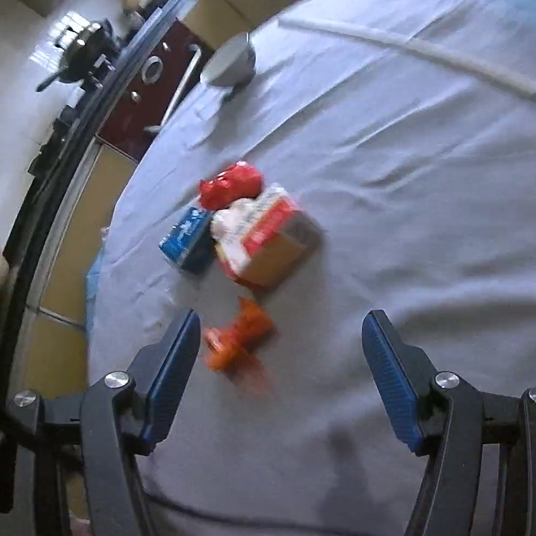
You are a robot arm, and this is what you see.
The longest visible dimension of the red wrapper seen at (x=229, y=183) is 0.08 m.
From the camera's viewpoint, the closer of the orange wrapper seen at (x=240, y=335) and the red wrapper seen at (x=229, y=183) is the orange wrapper.
The Euclidean distance from the cardboard box seen at (x=278, y=245) to the red wrapper seen at (x=229, y=183) measures 0.12 m.
